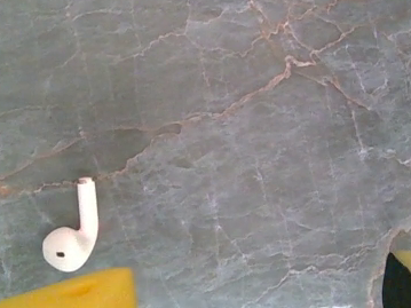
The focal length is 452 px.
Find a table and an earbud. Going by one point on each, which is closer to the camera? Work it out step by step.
Table: at (292, 8), depth ≈ 19.6 cm
Earbud: at (72, 235), depth ≈ 16.2 cm
Depths: 16.2 < 19.6
Closer to the camera: earbud
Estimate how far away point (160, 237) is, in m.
0.177
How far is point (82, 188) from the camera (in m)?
0.165
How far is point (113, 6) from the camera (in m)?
0.173
